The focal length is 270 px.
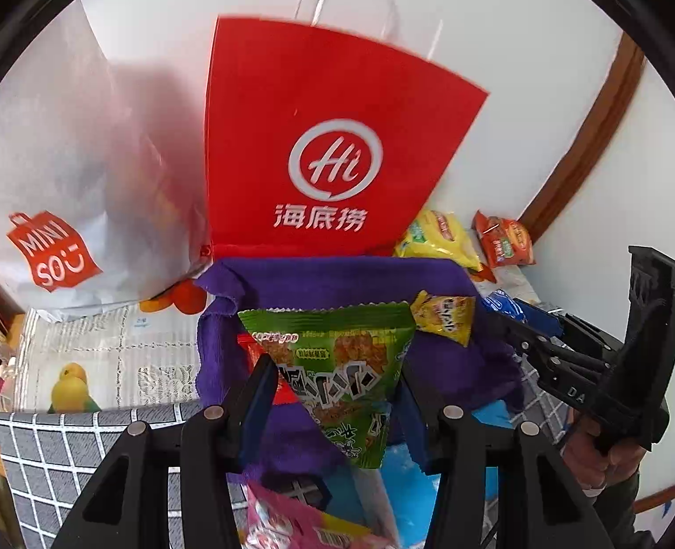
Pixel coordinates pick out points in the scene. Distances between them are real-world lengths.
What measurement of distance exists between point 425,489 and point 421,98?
1.001 ft

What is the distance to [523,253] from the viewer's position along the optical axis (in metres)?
0.505

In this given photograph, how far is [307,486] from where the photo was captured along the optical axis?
174 millimetres

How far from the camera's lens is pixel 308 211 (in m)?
0.263

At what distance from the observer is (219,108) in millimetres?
157

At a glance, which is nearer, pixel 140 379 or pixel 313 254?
pixel 140 379

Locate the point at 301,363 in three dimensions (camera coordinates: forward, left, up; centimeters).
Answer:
(9.3, 1.3, -3.2)

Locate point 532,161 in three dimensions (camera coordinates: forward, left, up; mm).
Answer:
(426, -407, 245)

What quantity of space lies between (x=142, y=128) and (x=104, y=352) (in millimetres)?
223

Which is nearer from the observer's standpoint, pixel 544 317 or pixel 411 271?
pixel 544 317

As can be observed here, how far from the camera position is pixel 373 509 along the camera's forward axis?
0.153 meters

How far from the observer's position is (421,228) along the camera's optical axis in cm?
39.0

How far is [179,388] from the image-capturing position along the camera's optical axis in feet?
0.661

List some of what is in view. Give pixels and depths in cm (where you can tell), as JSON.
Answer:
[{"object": "green snack packet", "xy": [337, 364], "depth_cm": 9.1}, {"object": "pink packet", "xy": [292, 528]}, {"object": "small yellow snack", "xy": [448, 316], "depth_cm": 29.4}, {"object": "purple cloth-lined box", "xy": [337, 276], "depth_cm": 32.4}]

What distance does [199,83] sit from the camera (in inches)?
7.84

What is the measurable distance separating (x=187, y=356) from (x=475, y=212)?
56.3 centimetres

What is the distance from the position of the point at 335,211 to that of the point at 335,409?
0.206 metres

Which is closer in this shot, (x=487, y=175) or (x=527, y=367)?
(x=527, y=367)
